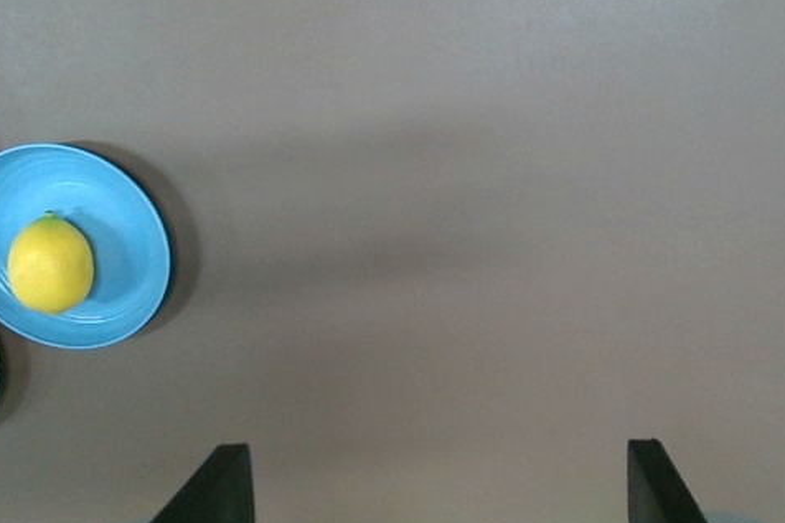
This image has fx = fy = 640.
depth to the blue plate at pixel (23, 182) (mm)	580
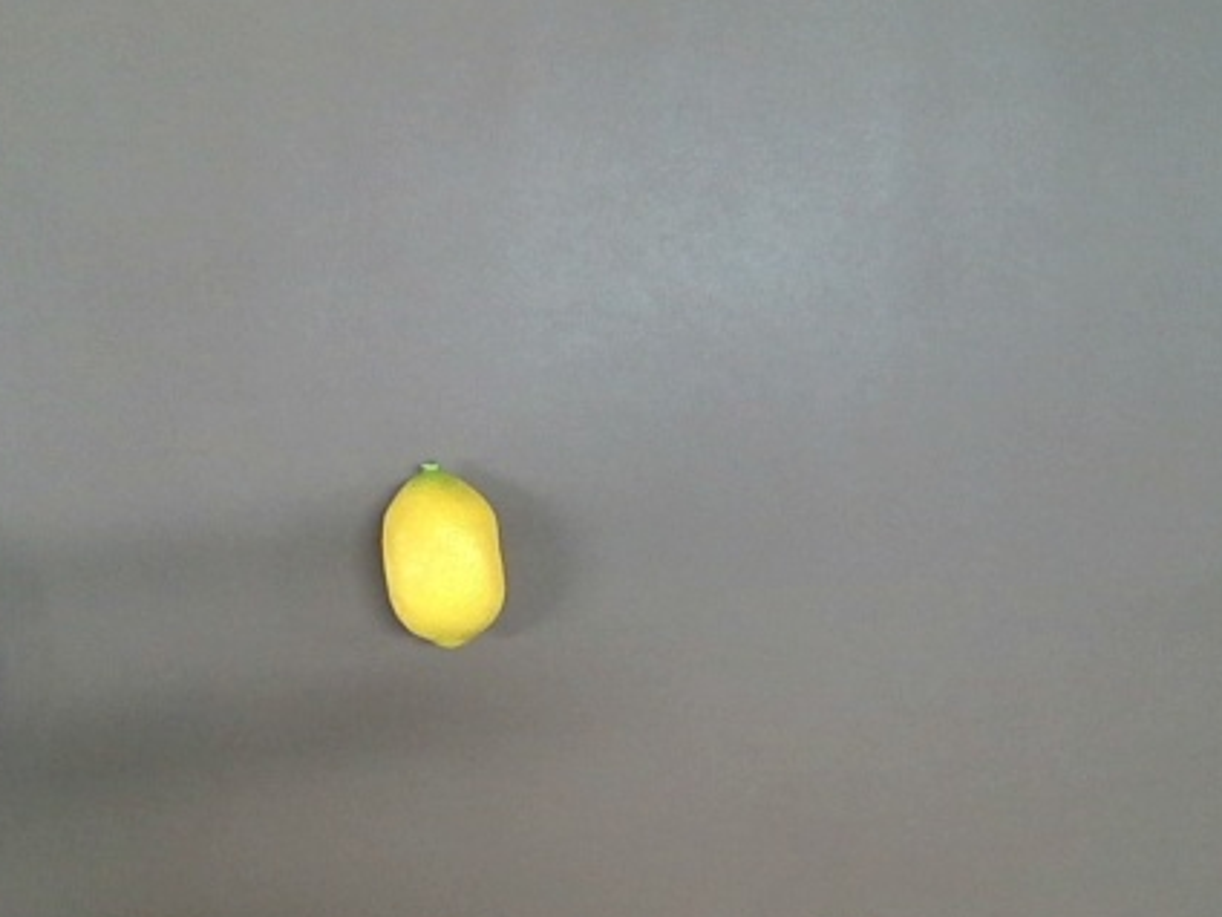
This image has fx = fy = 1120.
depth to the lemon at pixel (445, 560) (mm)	538
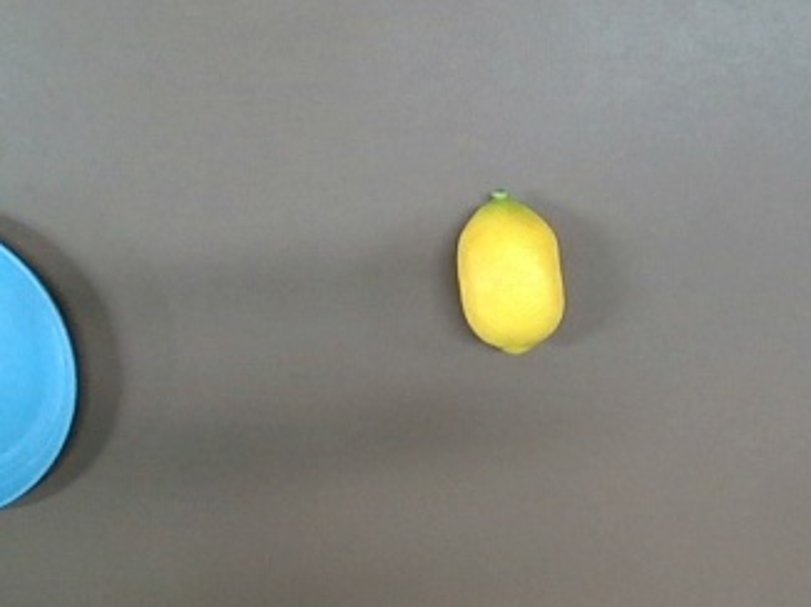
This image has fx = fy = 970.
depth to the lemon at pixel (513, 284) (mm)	530
